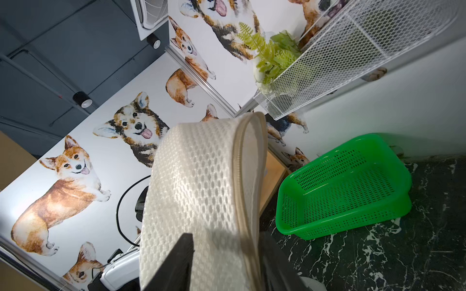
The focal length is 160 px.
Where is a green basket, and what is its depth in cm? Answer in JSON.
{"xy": [341, 186], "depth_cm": 58.6}
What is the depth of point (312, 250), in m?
0.519
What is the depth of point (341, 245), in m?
0.463
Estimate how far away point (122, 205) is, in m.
0.755
